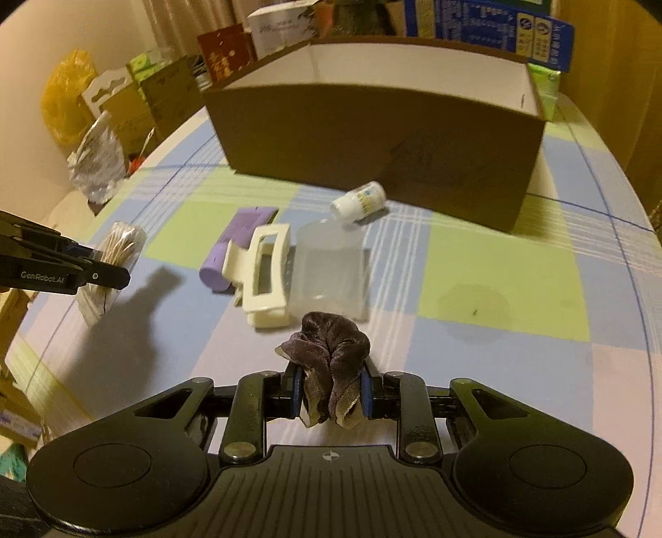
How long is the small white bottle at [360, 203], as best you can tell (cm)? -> ~5.0 cm
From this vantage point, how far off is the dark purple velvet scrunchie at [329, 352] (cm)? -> ~12.5 cm
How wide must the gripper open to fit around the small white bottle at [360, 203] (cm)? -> ~2.8 cm
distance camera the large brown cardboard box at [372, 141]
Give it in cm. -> ~24.1 cm
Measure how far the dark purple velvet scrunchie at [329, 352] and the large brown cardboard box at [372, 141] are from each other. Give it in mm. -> ~193 mm
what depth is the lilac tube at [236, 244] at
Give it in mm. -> ~232 mm
